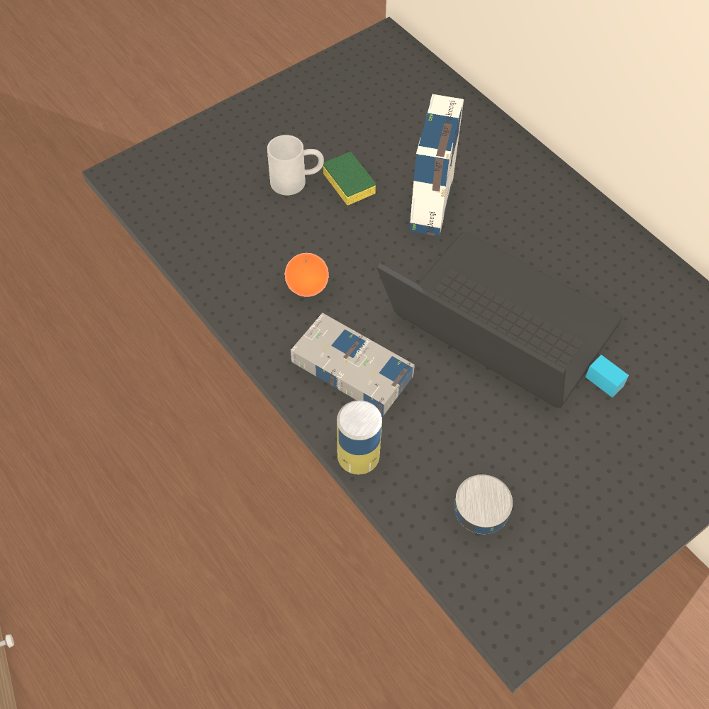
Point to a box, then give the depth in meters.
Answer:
(352, 363), 1.558 meters

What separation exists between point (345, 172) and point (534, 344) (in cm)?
48.8

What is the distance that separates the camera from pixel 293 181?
177.7 centimetres

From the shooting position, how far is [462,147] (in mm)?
1873

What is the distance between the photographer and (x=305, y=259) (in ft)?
5.32

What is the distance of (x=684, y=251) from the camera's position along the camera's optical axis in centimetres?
171.3

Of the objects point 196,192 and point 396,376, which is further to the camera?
point 196,192

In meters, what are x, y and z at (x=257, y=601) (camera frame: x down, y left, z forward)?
(0.552, 0.216, 2.156)

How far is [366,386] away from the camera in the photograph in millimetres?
1535

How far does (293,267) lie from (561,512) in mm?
594

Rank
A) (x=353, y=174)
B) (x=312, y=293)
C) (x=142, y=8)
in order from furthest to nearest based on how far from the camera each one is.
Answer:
(x=142, y=8) → (x=353, y=174) → (x=312, y=293)

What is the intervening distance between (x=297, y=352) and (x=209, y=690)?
892mm

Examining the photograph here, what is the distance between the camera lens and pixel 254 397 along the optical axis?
2442 millimetres

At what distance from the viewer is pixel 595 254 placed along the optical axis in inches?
68.16

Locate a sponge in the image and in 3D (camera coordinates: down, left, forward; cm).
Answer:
(349, 178), at (-32.7, 1.0, 178.8)

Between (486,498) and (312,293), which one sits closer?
(486,498)

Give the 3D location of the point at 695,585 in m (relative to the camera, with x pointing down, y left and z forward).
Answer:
(0.524, -0.771, 2.183)

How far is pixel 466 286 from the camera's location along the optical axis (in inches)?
65.94

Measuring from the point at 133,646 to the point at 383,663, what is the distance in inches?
21.49
